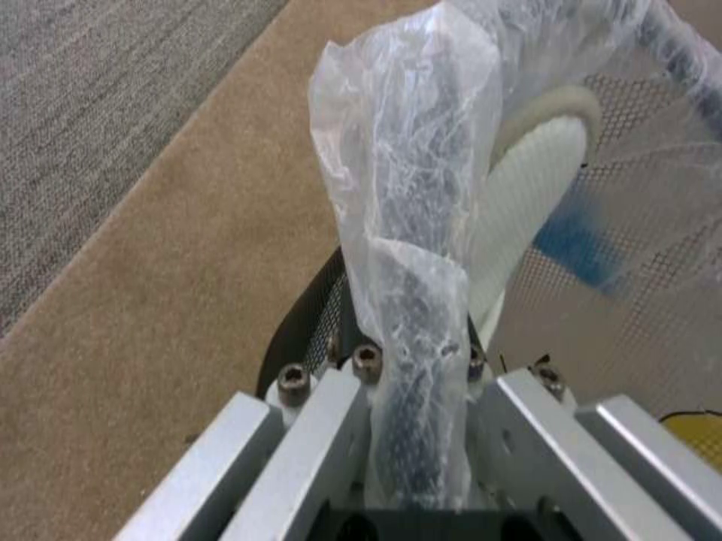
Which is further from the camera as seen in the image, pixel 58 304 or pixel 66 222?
pixel 66 222

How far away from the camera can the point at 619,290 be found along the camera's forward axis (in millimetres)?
192

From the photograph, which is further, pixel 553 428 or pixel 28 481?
pixel 28 481

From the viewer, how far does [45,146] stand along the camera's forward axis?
16.10 inches

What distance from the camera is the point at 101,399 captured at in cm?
33.1

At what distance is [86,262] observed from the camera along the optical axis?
0.373 m

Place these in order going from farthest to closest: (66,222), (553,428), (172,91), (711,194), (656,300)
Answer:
(172,91)
(66,222)
(656,300)
(711,194)
(553,428)

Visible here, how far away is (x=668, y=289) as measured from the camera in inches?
6.97

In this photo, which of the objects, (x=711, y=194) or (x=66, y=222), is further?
(x=66, y=222)

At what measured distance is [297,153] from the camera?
1.726ft

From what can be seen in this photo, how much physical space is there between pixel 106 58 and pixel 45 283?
258 millimetres

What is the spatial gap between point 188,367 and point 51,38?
1.268 feet

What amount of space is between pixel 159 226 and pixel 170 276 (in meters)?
0.051

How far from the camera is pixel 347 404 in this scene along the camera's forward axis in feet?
0.258

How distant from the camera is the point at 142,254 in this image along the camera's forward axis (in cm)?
39.5

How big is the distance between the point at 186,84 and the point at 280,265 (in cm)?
24.9

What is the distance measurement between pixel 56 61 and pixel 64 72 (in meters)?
0.017

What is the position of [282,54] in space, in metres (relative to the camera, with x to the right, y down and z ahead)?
(-0.127, -0.268, 0.599)

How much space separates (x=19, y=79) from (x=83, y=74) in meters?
0.063

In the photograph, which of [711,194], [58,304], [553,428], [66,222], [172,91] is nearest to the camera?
[553,428]

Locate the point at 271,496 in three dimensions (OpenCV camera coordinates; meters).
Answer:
(-0.015, 0.029, 0.062)

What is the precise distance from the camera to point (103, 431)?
322 mm

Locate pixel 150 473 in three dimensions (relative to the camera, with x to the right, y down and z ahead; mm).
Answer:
(-186, 136, 322)
